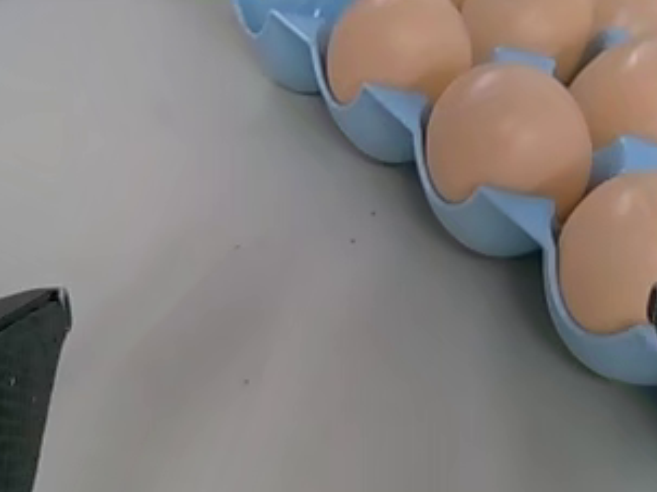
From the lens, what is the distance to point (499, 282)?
231mm

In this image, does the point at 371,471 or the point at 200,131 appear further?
the point at 200,131

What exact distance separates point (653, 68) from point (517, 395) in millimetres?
100

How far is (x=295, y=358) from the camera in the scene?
0.646ft

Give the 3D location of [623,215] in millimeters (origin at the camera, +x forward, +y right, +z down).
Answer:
(186, 64, -7)

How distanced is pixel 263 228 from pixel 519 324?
0.07 m

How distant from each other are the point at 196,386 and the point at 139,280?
3.4 cm

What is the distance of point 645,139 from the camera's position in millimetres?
229

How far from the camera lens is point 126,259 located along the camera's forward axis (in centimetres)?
21.0

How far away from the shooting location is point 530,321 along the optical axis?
0.22 meters

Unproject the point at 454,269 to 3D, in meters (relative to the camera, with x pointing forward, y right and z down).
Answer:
(0.232, 0.034, 0.006)

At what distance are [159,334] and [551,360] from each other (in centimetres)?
9.5

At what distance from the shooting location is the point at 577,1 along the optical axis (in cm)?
26.2

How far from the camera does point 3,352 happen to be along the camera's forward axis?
0.275 feet

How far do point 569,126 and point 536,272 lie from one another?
45 mm

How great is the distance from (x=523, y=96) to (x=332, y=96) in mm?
61

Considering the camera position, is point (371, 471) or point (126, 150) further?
point (126, 150)

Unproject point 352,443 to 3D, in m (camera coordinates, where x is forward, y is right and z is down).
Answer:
(0.182, 0.005, 0.042)

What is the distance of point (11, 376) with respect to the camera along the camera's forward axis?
86 mm

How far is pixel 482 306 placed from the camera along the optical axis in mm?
222

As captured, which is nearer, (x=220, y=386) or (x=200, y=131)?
(x=220, y=386)
